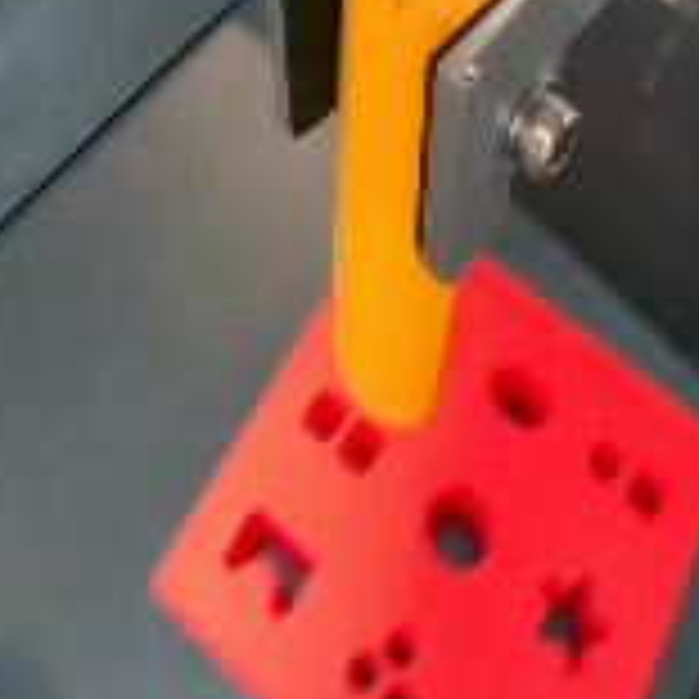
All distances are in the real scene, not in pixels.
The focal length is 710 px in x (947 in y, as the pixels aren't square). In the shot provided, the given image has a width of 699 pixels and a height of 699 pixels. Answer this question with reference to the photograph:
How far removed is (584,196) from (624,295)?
5.9 centimetres

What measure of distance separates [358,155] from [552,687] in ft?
0.892

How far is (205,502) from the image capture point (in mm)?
389

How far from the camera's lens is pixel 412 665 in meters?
0.359

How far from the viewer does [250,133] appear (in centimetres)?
53.5

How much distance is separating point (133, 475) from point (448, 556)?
0.199 metres

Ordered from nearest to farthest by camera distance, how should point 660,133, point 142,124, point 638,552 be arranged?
1. point 638,552
2. point 660,133
3. point 142,124

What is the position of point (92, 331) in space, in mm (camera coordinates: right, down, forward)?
(-176, -10, 481)

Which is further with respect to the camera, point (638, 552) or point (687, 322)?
point (687, 322)

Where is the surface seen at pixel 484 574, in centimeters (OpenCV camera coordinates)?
(7.1, 8.8, 37.3)

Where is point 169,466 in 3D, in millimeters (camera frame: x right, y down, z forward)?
(-114, 55, 448)

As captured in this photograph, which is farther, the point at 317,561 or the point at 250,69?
the point at 250,69

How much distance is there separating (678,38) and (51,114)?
16.75 inches

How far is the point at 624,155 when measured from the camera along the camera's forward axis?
0.431 meters

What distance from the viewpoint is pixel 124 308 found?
1.596 ft

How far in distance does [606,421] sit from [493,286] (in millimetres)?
88

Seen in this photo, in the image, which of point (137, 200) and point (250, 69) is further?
point (250, 69)

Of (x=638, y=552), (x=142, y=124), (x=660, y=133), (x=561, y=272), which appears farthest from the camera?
(x=142, y=124)

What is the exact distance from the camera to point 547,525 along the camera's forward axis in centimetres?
38.1

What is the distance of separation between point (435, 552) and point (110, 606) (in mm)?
193

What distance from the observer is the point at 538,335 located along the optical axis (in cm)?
41.8

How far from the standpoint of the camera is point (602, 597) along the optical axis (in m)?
0.368

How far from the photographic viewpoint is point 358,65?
14.3 centimetres
